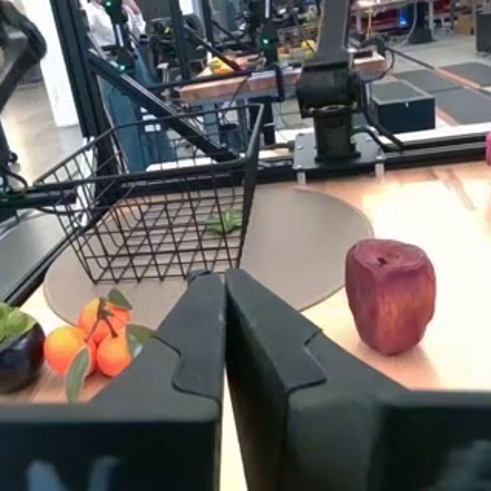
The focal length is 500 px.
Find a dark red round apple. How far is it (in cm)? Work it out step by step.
Location: (391, 289)
Opposite edges: (391, 241), (391, 354)
Span in the image = 354 - 241 = 113 px
Real span ~ 7.8 cm
Depth = focal length * real span / span in the image = 500 * 7.8 / 113 = 34.5 cm
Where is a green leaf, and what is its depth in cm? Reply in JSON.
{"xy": [79, 366], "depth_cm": 36.7}
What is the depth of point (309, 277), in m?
0.477
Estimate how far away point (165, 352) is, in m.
0.069
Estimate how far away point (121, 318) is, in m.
0.406
